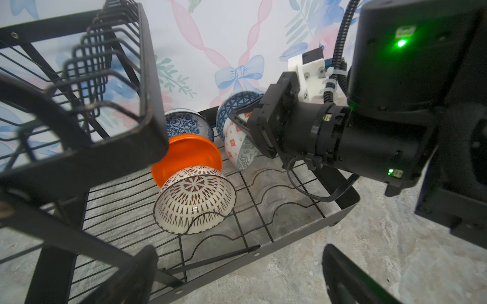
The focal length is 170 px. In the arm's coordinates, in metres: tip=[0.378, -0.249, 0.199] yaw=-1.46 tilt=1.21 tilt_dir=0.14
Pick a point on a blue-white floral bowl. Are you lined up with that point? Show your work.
Blue-white floral bowl: at (185, 121)
Where the gripper would land if it went straight down: (247, 295)
Offset right in the picture ≈ -0.117 m
Offset up in the picture ≈ 0.264 m
Picture right, in the arm's axes = (cos(yaw), sin(yaw)) = (cos(-1.46), sin(-1.46)) = (0.111, -0.994)
Picture up, in the arm's axes = (-sin(yaw), cos(yaw)) = (0.994, 0.111)
Move = offset right * picture right + offset up * picture up = -0.117 * (0.111, -0.994) + 0.264 * (0.994, 0.111) = (0.249, 0.146) m
Target = tip + move = (0.378, -0.249) + (0.249, 0.146) = (0.627, -0.103) m
Distance to move = sqrt(0.249^2 + 0.146^2) = 0.289 m
Lined up (within 0.02 m)? 0.289 >= 0.02, so no
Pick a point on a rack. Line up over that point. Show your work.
Rack: at (205, 255)
Where the gripper would land if it went straight down: (247, 295)
Offset right in the picture ≈ -0.063 m
Offset up in the picture ≈ 0.046 m
Picture right, in the arm's axes = (cos(yaw), sin(yaw)) = (cos(-1.46), sin(-1.46)) = (0.111, -0.994)
Picture up, in the arm's axes = (-sin(yaw), cos(yaw)) = (0.994, 0.111)
Move = offset right * picture right + offset up * picture up = -0.063 * (0.111, -0.994) + 0.046 * (0.994, 0.111) = (0.039, 0.068) m
Target = tip + move = (0.378, -0.249) + (0.039, 0.068) = (0.417, -0.181) m
Distance to move = sqrt(0.039^2 + 0.068^2) = 0.078 m
Lined up before the move (within 0.02 m)? 0.078 >= 0.02, so no
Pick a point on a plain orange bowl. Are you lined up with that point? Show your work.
Plain orange bowl: at (191, 150)
Where the gripper would land if it went straight down: (247, 295)
Offset right in the picture ≈ -0.086 m
Offset up in the picture ≈ 0.180 m
Picture right, in the arm's axes = (cos(yaw), sin(yaw)) = (cos(-1.46), sin(-1.46)) = (0.111, -0.994)
Picture up, in the arm's axes = (-sin(yaw), cos(yaw)) = (0.994, 0.111)
Move = offset right * picture right + offset up * picture up = -0.086 * (0.111, -0.994) + 0.180 * (0.994, 0.111) = (0.169, 0.105) m
Target = tip + move = (0.378, -0.249) + (0.169, 0.105) = (0.547, -0.144) m
Distance to move = sqrt(0.169^2 + 0.105^2) = 0.199 m
Lined up (within 0.02 m)? 0.199 >= 0.02, so no
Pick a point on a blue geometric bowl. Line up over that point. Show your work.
Blue geometric bowl: at (244, 97)
Where the gripper would land if it went straight down: (247, 295)
Offset right in the picture ≈ 0.008 m
Offset up in the picture ≈ 0.266 m
Picture right, in the arm's axes = (cos(yaw), sin(yaw)) = (cos(-1.46), sin(-1.46)) = (0.111, -0.994)
Picture up, in the arm's axes = (-sin(yaw), cos(yaw)) = (0.994, 0.111)
Move = offset right * picture right + offset up * picture up = 0.008 * (0.111, -0.994) + 0.266 * (0.994, 0.111) = (0.265, 0.022) m
Target = tip + move = (0.378, -0.249) + (0.265, 0.022) = (0.643, -0.227) m
Distance to move = sqrt(0.265^2 + 0.022^2) = 0.266 m
Lined up before the move (within 0.02 m)? 0.266 >= 0.02, so no
